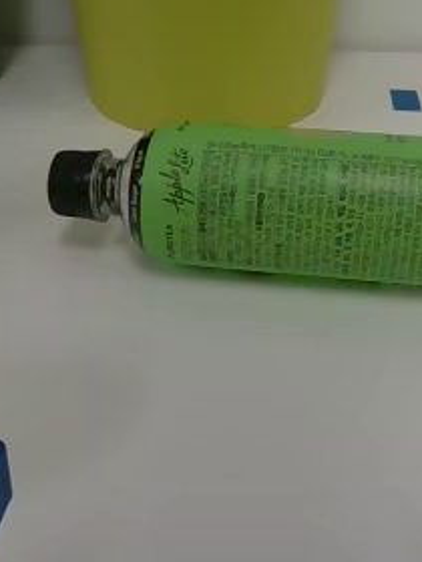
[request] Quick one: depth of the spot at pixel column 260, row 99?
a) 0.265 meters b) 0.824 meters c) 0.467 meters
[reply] c) 0.467 meters
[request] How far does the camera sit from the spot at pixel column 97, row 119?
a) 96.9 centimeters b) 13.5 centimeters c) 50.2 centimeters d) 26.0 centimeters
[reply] c) 50.2 centimeters
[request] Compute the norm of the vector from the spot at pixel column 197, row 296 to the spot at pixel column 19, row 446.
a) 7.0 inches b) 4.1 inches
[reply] b) 4.1 inches
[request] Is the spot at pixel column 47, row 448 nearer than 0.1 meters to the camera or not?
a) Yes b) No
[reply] b) No
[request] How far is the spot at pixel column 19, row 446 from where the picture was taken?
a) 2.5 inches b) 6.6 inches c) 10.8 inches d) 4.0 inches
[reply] c) 10.8 inches
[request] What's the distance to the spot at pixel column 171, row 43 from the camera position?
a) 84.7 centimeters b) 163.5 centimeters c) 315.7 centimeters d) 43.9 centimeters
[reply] d) 43.9 centimeters
